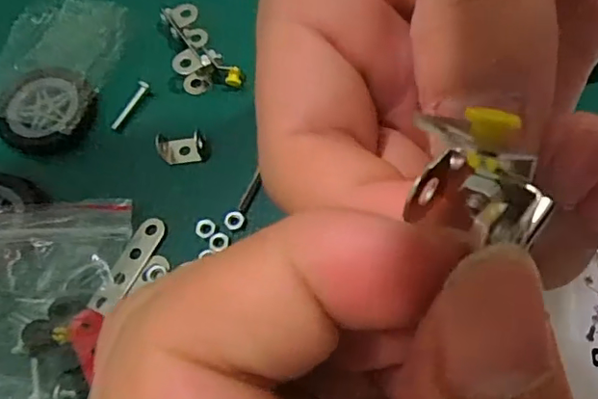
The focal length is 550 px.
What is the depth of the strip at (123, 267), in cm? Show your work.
Edge pixels: (161, 219), (100, 313)
Real span ≈ 3.9 cm
Apparent span = √((161 − 100)² + (313 − 219)²) = 112 px
Distance = focal length × real span / apparent span = 550 × 3.9 / 112 = 19.2 cm
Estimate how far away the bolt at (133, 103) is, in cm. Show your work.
Edge pixels: (147, 82), (116, 132)
Real span ≈ 2.3 cm
Apparent span = √((147 − 116)² + (132 − 82)²) = 59 px
Distance = focal length × real span / apparent span = 550 × 2.3 / 59 = 21.4 cm
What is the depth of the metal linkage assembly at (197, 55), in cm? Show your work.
Edge pixels: (177, 6), (237, 90)
Real span ≈ 4.1 cm
Apparent span = √((237 − 177)² + (90 − 6)²) = 103 px
Distance = focal length × real span / apparent span = 550 × 4.1 / 103 = 21.9 cm
